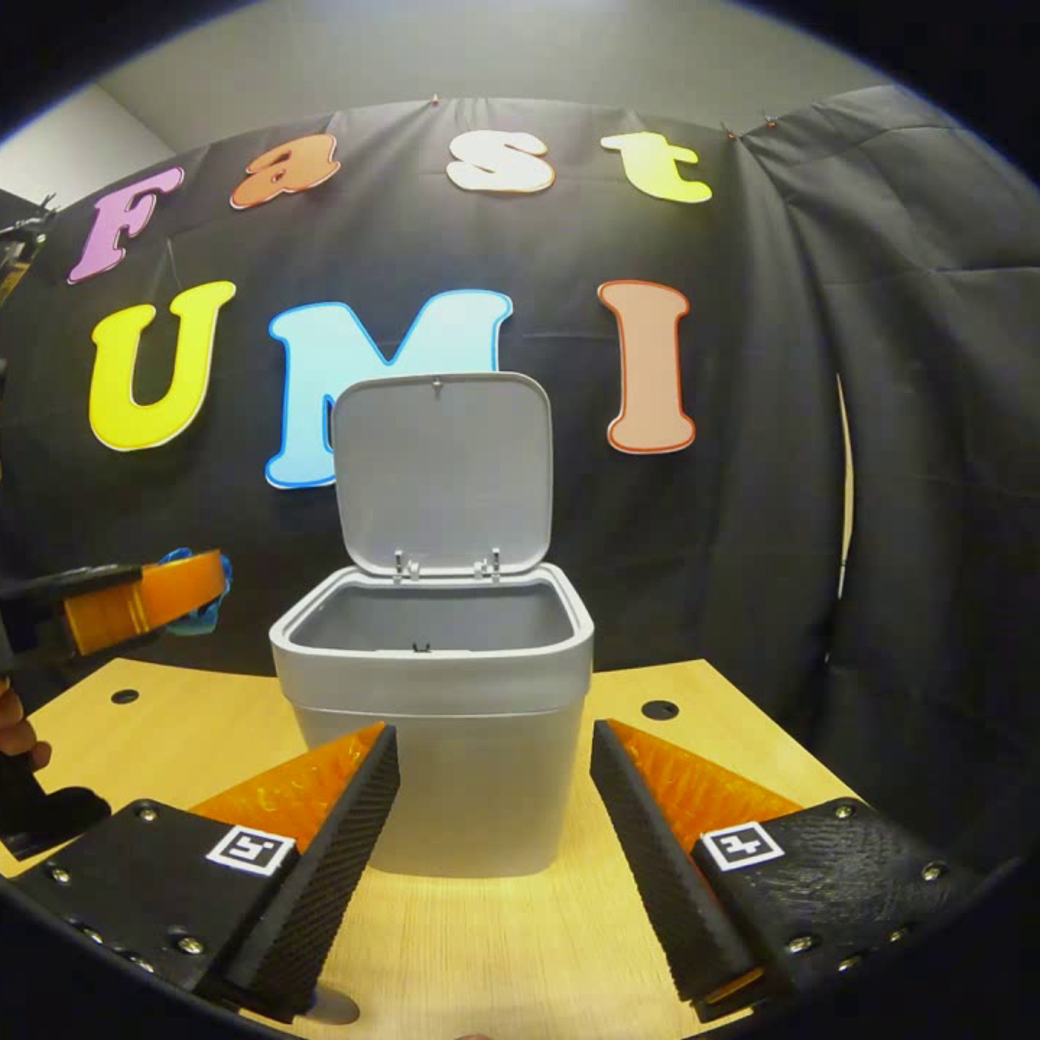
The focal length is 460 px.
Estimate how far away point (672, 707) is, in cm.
58.2
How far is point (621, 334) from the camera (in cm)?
57.6
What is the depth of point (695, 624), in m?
0.705
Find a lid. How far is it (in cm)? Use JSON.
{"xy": [439, 438], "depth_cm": 37.4}
